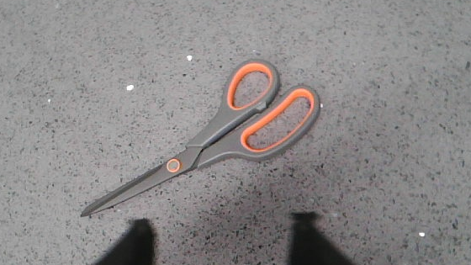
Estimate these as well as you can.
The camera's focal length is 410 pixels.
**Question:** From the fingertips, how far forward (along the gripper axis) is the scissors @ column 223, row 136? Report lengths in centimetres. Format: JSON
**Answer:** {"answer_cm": 20.4}

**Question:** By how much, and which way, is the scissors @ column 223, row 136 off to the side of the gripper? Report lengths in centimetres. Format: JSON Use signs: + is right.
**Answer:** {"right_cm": 0.3}

